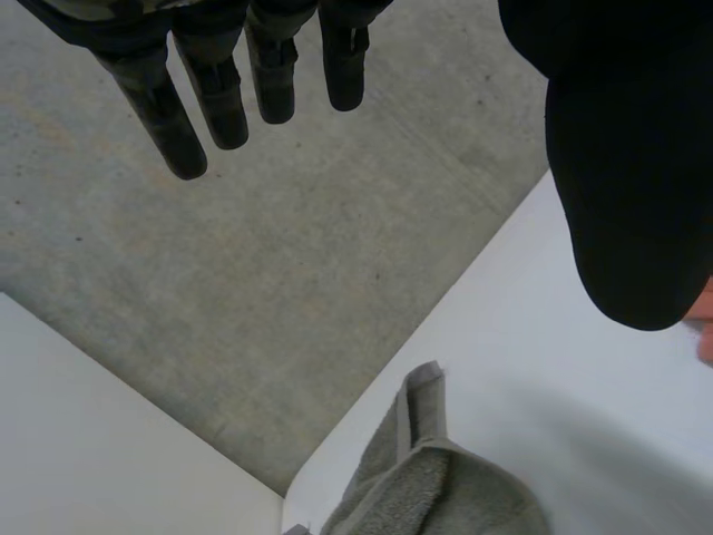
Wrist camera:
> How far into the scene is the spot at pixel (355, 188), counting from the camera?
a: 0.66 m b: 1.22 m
a
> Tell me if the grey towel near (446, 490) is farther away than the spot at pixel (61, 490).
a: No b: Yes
a
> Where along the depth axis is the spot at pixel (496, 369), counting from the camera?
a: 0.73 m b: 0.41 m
b
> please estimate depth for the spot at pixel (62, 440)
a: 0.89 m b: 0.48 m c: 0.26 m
b
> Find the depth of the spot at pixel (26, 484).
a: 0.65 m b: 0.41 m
b
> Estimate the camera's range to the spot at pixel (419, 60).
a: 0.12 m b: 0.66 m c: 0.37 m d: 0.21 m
b
